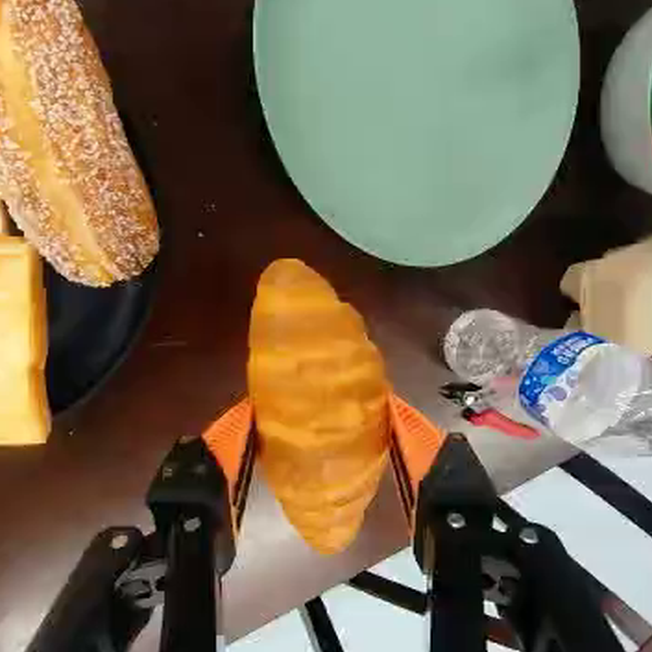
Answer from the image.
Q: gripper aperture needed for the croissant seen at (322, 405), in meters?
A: 0.056 m
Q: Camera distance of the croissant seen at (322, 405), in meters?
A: 0.169 m
